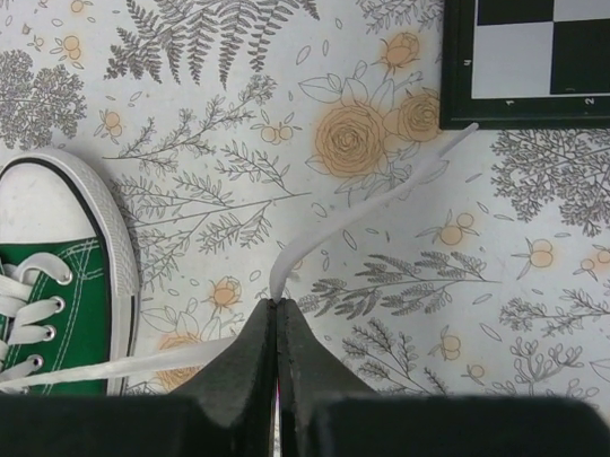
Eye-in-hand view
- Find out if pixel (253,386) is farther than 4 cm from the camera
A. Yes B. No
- A
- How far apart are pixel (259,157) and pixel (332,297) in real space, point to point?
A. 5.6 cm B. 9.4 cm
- B
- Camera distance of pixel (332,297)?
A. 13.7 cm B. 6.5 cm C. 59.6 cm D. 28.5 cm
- D
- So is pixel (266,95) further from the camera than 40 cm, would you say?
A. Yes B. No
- B
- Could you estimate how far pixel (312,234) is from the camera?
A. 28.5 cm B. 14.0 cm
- A
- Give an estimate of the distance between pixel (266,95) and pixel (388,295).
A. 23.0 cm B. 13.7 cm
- B
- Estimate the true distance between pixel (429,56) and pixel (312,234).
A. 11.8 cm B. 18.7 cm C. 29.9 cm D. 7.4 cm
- A
